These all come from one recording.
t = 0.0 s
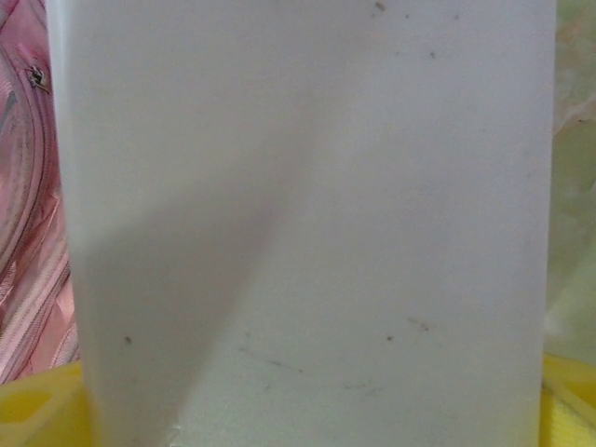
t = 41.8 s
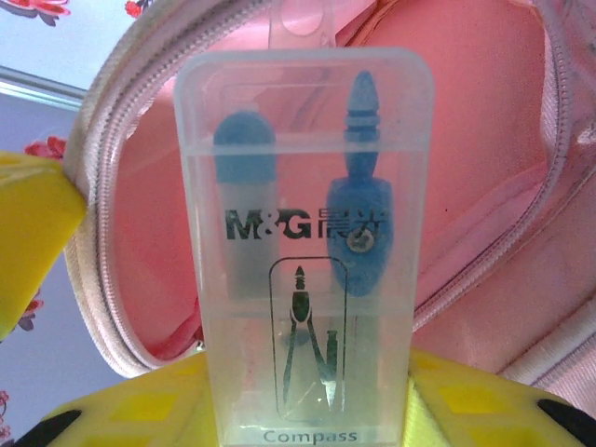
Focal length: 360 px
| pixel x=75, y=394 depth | 23.9 in |
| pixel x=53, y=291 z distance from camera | 24.3 in |
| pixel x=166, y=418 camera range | 2.4 in |
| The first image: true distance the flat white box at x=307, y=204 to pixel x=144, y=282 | 1.3 in |
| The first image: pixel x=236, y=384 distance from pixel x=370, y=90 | 2.3 in |
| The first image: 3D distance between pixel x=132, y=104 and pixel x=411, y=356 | 2.6 in |
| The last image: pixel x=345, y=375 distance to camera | 2.9 in |
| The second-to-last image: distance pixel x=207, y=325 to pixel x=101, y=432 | 1.0 in |
